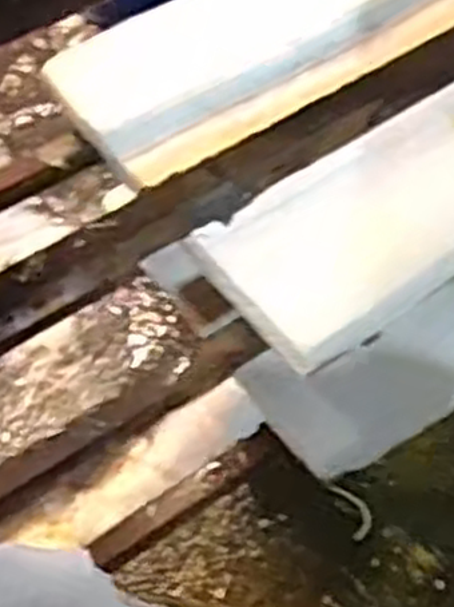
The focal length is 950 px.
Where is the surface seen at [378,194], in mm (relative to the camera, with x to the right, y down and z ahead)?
(156, -112, 970)

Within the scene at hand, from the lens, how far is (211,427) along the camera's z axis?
4.857 feet

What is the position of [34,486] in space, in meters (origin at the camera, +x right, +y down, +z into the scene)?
(-0.173, 0.163, 0.895)

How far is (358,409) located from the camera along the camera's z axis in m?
1.094

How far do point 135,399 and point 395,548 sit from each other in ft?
1.852

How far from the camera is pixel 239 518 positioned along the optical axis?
4.439 feet

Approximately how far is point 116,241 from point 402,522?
776 millimetres

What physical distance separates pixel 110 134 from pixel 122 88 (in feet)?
0.221

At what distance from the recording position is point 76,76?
1.085 metres

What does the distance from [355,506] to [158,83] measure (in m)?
0.643

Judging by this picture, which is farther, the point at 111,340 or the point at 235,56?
the point at 111,340

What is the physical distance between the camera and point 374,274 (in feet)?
3.234

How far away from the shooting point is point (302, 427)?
1091 mm

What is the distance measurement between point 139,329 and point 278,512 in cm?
37.7

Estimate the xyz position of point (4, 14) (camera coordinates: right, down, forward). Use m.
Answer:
(-0.128, -0.166, 0.545)

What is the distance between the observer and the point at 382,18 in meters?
1.116

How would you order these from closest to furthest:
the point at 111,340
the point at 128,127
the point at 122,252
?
1. the point at 122,252
2. the point at 128,127
3. the point at 111,340

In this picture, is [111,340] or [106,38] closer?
[106,38]

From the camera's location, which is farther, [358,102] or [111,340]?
[111,340]

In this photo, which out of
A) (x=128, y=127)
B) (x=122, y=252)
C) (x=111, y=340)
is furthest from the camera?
(x=111, y=340)

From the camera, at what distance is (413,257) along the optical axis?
983 millimetres

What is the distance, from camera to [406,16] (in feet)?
3.629

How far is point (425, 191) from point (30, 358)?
78.0 centimetres
